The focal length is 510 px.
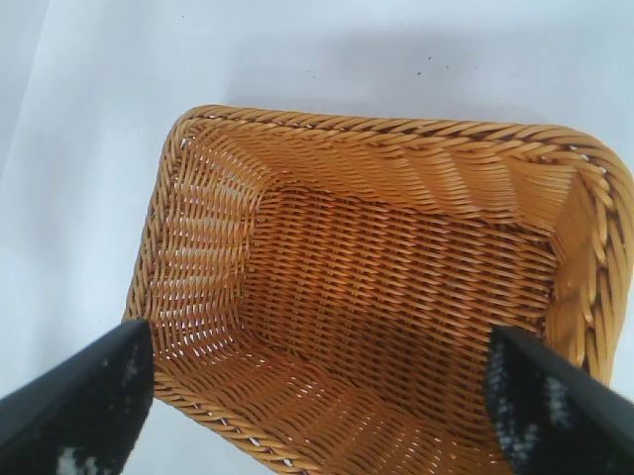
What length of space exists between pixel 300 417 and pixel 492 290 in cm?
13.2

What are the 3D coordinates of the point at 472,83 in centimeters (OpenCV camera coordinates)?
(9.5, -8.9, 32.1)

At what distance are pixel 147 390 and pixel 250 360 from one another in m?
0.246

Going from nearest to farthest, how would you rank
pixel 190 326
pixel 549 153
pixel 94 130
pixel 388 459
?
pixel 549 153
pixel 388 459
pixel 190 326
pixel 94 130

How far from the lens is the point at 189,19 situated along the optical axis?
490mm

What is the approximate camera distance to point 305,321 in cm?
35.4

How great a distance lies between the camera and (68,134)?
57.1cm

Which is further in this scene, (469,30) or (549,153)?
(469,30)

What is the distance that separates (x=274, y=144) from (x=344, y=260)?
91 millimetres

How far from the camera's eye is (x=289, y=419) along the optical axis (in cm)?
29.2

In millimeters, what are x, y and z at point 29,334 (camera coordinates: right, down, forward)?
(-305, 115, 537)

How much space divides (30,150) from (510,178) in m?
0.577

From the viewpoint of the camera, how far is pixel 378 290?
328mm

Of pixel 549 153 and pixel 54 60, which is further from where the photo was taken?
pixel 54 60

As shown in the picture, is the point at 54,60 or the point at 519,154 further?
the point at 54,60

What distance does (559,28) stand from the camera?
11.76 inches

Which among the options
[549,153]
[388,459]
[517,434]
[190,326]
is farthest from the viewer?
[190,326]

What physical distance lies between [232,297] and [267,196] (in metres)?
0.081

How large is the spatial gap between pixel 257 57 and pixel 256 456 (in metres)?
0.308

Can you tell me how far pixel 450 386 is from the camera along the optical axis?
0.292 metres

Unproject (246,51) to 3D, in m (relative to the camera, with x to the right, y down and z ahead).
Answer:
(-0.064, -0.150, 0.438)

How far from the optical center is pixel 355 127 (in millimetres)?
265

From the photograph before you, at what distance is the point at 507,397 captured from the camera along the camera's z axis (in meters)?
0.110
